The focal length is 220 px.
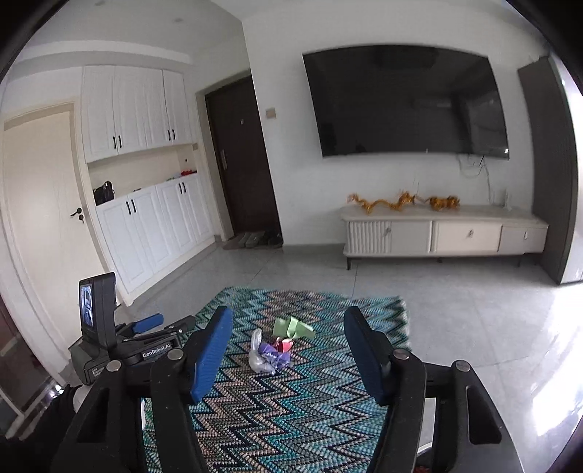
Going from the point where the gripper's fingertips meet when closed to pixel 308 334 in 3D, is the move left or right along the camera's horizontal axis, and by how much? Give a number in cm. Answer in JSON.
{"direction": "right", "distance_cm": 4.2}

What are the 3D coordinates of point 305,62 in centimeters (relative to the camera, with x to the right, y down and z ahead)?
(13.3, -145.4, 122.8)

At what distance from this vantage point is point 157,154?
2.086 meters

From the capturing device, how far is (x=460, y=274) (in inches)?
49.67

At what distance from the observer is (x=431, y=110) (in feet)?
3.634

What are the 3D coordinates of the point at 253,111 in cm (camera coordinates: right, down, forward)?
(-39.8, -164.5, 219.1)

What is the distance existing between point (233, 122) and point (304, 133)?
1283 millimetres

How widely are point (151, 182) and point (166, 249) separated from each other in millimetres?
789

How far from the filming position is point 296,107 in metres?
1.502

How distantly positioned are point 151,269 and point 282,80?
2.107 m

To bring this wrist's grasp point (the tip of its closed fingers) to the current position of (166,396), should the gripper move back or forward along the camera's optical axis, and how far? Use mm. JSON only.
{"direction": "back", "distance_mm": 70}

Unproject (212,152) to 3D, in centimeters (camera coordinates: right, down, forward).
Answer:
(-96.3, -129.3, 255.0)

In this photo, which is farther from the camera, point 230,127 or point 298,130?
point 230,127

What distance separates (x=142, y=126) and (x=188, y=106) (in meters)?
0.806

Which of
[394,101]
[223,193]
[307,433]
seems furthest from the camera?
[223,193]

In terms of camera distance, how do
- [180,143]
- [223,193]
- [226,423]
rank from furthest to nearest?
[223,193] → [180,143] → [226,423]

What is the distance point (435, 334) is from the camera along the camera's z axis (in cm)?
89.9

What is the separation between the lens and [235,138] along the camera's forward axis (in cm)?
241.9

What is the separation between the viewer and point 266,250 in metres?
2.288

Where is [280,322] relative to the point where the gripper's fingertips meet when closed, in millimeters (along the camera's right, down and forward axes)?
(-17, 117, 360)

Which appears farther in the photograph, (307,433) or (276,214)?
(276,214)

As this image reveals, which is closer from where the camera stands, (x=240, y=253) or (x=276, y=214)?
(x=240, y=253)

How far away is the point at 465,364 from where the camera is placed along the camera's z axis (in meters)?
0.066

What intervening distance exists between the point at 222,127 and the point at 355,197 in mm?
1973

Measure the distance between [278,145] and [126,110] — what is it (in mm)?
1589

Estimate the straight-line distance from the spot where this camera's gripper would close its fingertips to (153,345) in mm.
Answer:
169

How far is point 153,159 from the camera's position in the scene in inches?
80.48
